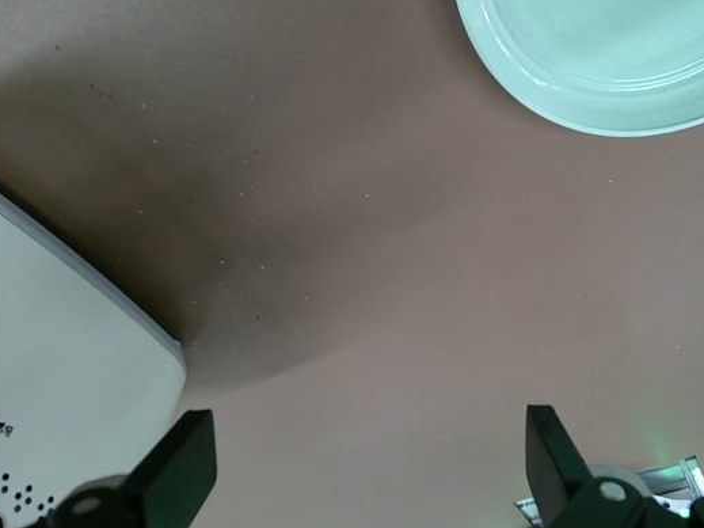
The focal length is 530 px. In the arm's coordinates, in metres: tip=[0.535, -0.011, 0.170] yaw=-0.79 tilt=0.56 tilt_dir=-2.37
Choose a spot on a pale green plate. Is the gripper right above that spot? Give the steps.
Pale green plate: pixel (634, 11)
Spot straight below the gripper: (387, 142)
Offset right in the image ≈ 0.125 m
Offset up in the image ≈ 0.073 m
Image right, in the arm's axes = (cos(yaw), sin(yaw)) = (cos(-0.79), sin(-0.79)) = (0.704, -0.710)
Image up, in the arm's axes = (-sin(yaw), cos(yaw)) = (0.710, 0.704)
Move = offset right · image right + offset up · image up = 0.125 · (0.704, -0.710) + 0.073 · (0.710, 0.704) = (0.140, -0.037) m
Goal = tip + move = (0.535, -0.011) + (0.140, -0.037) = (0.675, -0.048) m
Distance to move = √(0.140² + (-0.037)²) = 0.145 m
Lined up (within 0.02 m)? 0.145 ≥ 0.02, so no
